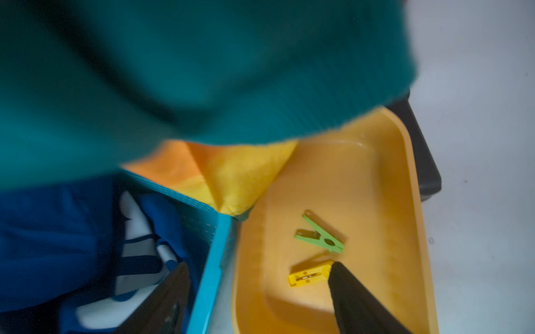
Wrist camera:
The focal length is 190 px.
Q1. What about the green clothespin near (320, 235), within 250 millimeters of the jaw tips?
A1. yes

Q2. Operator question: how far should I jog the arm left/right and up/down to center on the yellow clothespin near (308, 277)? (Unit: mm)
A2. right 57 / down 117

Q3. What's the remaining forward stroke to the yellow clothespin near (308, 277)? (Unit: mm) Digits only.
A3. 79

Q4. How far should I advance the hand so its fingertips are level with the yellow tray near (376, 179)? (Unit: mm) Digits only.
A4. 139

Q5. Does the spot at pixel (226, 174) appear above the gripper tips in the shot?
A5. yes

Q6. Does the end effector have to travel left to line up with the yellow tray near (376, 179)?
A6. no

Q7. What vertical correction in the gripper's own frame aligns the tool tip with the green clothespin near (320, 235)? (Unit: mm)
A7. down 86

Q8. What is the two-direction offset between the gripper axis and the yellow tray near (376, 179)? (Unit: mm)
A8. right 144 / down 28

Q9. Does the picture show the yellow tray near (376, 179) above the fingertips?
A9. yes

